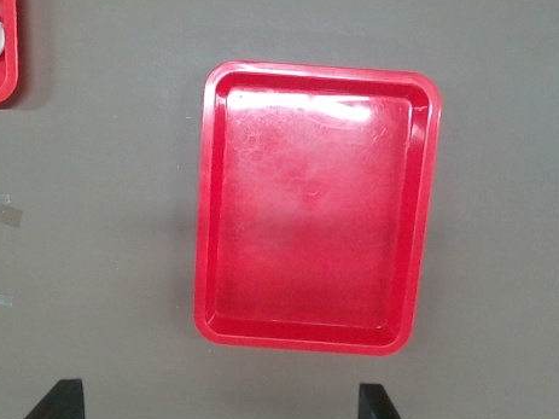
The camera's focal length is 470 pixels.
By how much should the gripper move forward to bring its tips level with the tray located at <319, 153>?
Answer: 40.1 cm
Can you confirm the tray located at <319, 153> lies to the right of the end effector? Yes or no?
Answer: yes
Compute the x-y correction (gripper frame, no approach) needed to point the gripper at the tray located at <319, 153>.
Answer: 8.9 cm to the right, 9.5 cm up
